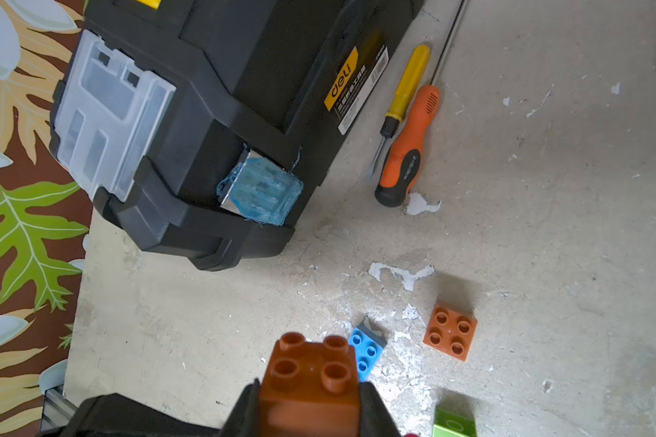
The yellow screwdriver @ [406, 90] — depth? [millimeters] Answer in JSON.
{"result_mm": 283}
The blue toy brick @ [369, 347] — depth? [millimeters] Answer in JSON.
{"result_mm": 270}
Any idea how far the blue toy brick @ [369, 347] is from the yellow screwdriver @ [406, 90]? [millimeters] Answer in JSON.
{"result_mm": 232}
